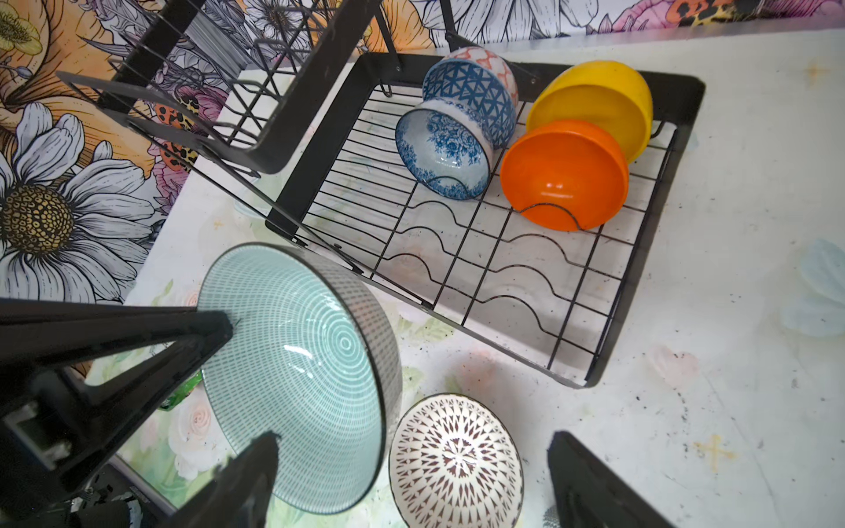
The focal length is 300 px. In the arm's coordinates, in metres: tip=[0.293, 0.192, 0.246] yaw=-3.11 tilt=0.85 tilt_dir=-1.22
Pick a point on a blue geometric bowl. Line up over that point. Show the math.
Blue geometric bowl: at (475, 91)
Where the gripper would land: (481, 410)
Gap right in the image ≈ 0.023 m (measured in the arm's xy plane; from this camera angle, the point appears left of the landing spot)
Gap up in the image ≈ 0.277 m
Image right, in the arm's axes = (cos(yaw), sin(yaw)) = (cos(-3.11), sin(-3.11)) = (-1.000, -0.032)
Image up, in the arm's axes = (-sin(yaw), cos(yaw)) = (0.032, -1.000)
Move = gap right × image right + gap up × image up = 0.023 × (-1.000, -0.032) + 0.277 × (0.032, -1.000) = (-0.014, -0.278) m
New position = tip + move = (0.293, 0.192) + (-0.014, -0.278) = (0.279, -0.086) m
Distance to move = √((-0.014)² + (-0.278)²) = 0.278 m
Lined up to begin with (within 0.02 m)? 0.278 ≥ 0.02, so no
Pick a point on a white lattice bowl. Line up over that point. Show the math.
White lattice bowl: at (457, 462)
Where the gripper would land: (481, 410)
Gap right in the image ≈ -0.031 m
Gap up in the image ≈ -0.046 m
Image right, in the arm's axes = (cos(yaw), sin(yaw)) = (cos(-3.11), sin(-3.11)) = (-1.000, -0.032)
Image up, in the arm's axes = (-sin(yaw), cos(yaw)) = (0.032, -1.000)
Move = gap right × image right + gap up × image up = -0.031 × (-1.000, -0.032) + (-0.046) × (0.032, -1.000) = (0.030, 0.047) m
New position = tip + move = (0.293, 0.192) + (0.030, 0.047) = (0.323, 0.239) m
Distance to move = √(0.030² + 0.047²) = 0.056 m
Lined up to begin with (within 0.02 m)? 0.056 ≥ 0.02, so no
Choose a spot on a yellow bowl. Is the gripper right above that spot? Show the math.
Yellow bowl: at (593, 100)
Where the gripper would land: (481, 410)
Gap right in the image ≈ 0.126 m
Gap up in the image ≈ 0.252 m
Image right, in the arm's axes = (cos(yaw), sin(yaw)) = (cos(-3.11), sin(-3.11)) = (-1.000, -0.032)
Image up, in the arm's axes = (-sin(yaw), cos(yaw)) = (0.032, -1.000)
Move = gap right × image right + gap up × image up = 0.126 × (-1.000, -0.032) + 0.252 × (0.032, -1.000) = (-0.118, -0.256) m
New position = tip + move = (0.293, 0.192) + (-0.118, -0.256) = (0.175, -0.064) m
Distance to move = √((-0.118)² + (-0.256)²) = 0.282 m
Lined up (within 0.02 m)? 0.282 ≥ 0.02, so no
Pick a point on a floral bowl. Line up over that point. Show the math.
Floral bowl: at (443, 151)
Where the gripper would land: (481, 410)
Gap right in the image ≈ -0.027 m
Gap up in the image ≈ 0.283 m
Image right, in the arm's axes = (cos(yaw), sin(yaw)) = (cos(-3.11), sin(-3.11)) = (-1.000, -0.032)
Image up, in the arm's axes = (-sin(yaw), cos(yaw)) = (0.032, -1.000)
Move = gap right × image right + gap up × image up = -0.027 × (-1.000, -0.032) + 0.283 × (0.032, -1.000) = (0.036, -0.282) m
New position = tip + move = (0.293, 0.192) + (0.036, -0.282) = (0.329, -0.090) m
Distance to move = √(0.036² + (-0.282)²) = 0.284 m
Lined up to begin with (within 0.02 m)? 0.284 ≥ 0.02, so no
